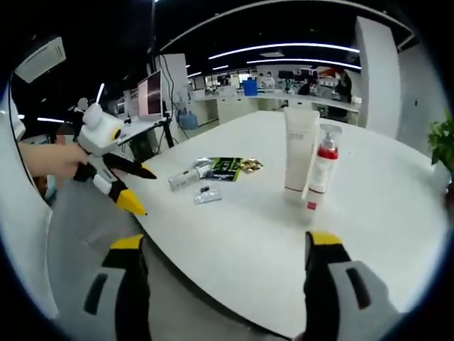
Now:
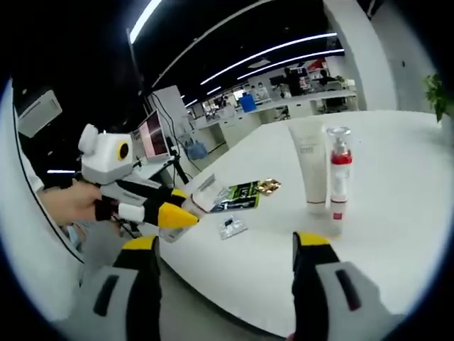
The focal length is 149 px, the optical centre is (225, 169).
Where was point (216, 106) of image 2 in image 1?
[218, 83]
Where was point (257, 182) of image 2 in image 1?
[240, 159]
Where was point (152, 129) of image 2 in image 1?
[151, 90]
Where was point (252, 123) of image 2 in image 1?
[249, 107]
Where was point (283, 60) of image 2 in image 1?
[297, 57]
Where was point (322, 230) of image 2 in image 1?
[294, 216]
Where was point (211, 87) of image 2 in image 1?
[218, 64]
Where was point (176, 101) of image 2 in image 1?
[180, 69]
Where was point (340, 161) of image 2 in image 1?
[326, 155]
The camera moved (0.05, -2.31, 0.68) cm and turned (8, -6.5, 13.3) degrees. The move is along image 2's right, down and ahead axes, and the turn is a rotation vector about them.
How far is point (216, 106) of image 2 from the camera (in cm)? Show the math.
Match in image 1: (218, 83)
Lens distortion: too large to triangulate
Estimated depth: about 533.5 cm
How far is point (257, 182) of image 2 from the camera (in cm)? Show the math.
Match in image 1: (240, 159)
Lens distortion: small
Without the rotation = (240, 159) rotated by (-8, 6.5, -13.3) degrees = (257, 174)
Parallax in y = 174 - 182 = -8 px, too small to triangulate
Estimated depth: about 45.0 cm
